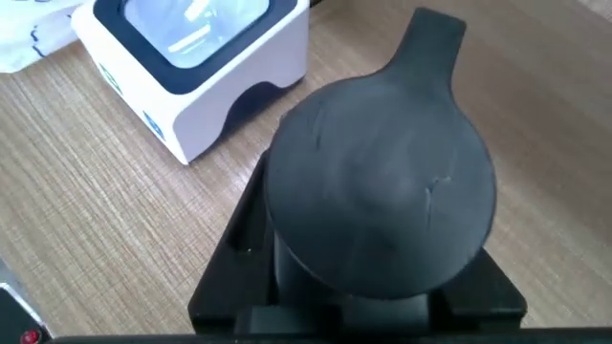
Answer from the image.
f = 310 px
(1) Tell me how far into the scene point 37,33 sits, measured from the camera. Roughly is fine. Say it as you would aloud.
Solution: Eight inches.
